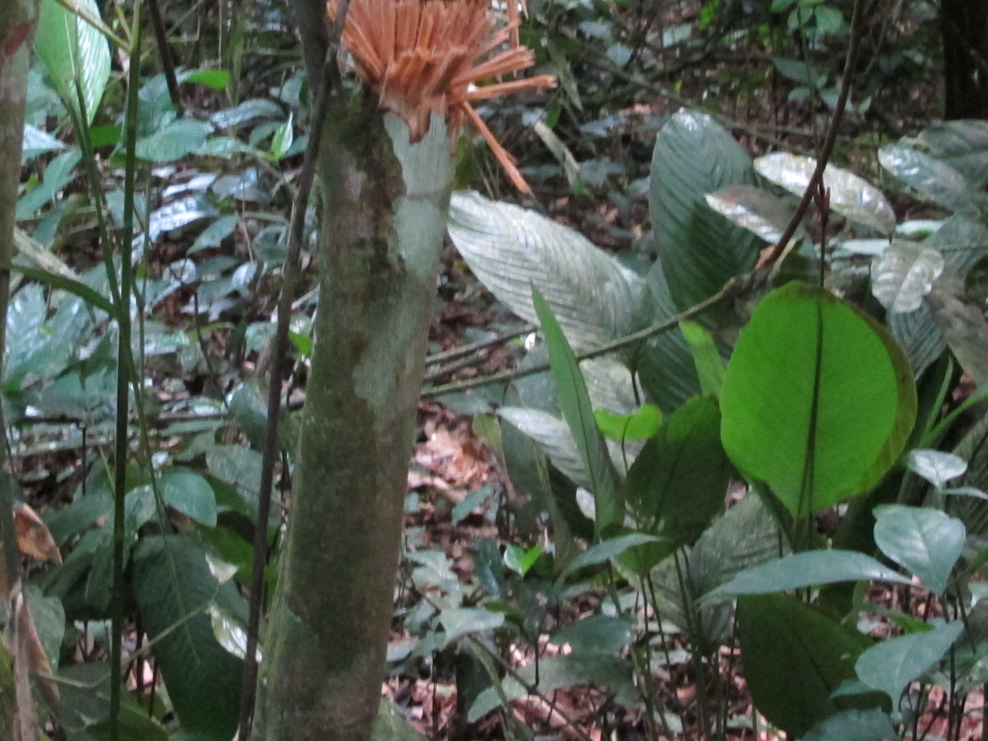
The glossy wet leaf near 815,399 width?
0.18 metres.
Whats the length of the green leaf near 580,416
0.24 metres.
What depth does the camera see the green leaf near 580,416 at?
1.96 metres.
